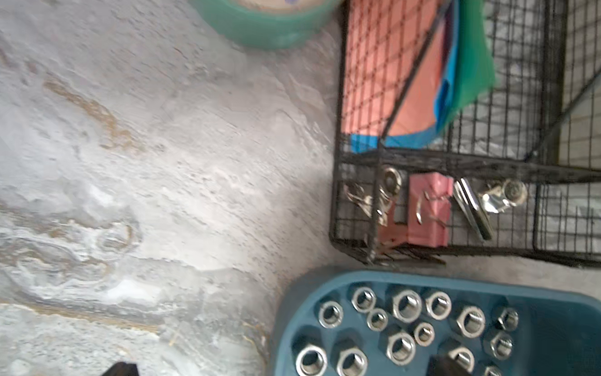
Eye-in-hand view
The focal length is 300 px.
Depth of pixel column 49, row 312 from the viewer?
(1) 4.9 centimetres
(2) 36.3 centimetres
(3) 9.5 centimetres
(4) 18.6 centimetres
4
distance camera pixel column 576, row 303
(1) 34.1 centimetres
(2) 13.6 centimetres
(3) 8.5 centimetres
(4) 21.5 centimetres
4
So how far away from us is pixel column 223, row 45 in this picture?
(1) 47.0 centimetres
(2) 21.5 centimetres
2
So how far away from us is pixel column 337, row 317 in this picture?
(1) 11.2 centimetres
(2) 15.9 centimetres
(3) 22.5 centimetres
3
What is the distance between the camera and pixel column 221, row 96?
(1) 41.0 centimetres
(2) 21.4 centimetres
2
